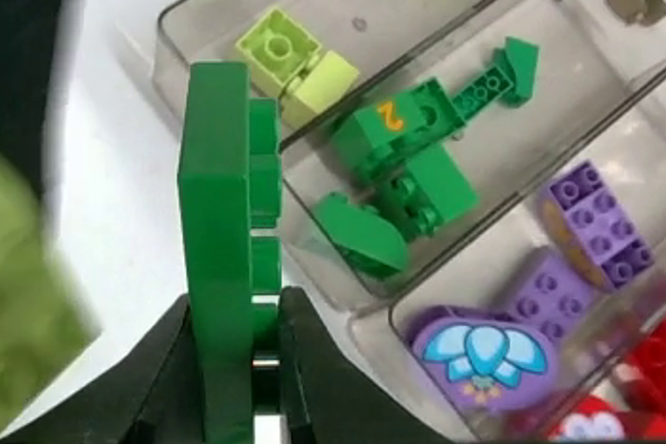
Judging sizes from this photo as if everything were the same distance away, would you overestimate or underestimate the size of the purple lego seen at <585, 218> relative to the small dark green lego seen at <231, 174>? underestimate
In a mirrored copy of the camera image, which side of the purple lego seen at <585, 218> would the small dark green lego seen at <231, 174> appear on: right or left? right
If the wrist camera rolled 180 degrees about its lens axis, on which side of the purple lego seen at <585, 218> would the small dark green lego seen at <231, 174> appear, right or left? right
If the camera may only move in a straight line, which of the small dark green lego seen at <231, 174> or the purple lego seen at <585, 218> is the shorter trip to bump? the small dark green lego
